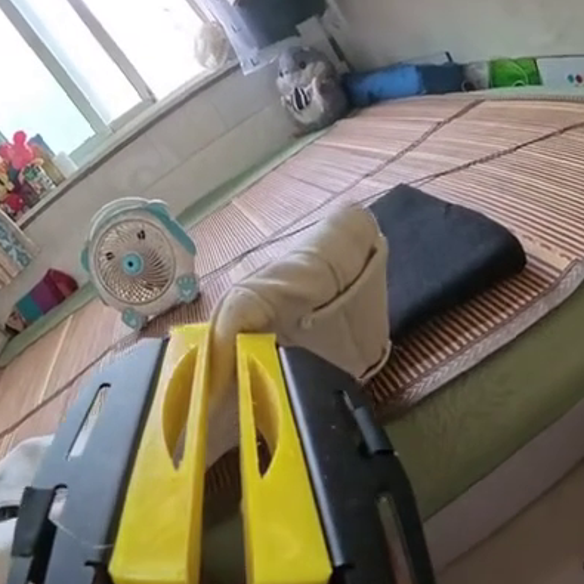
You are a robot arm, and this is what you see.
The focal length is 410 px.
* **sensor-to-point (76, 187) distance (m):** 2.07
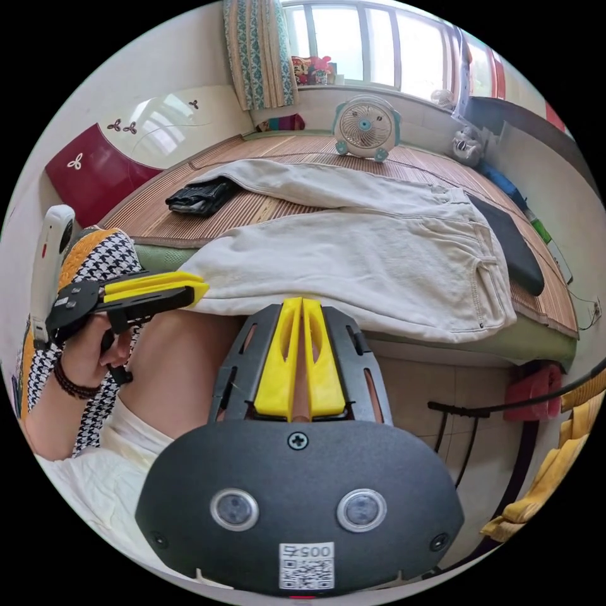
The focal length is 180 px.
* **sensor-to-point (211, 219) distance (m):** 0.49
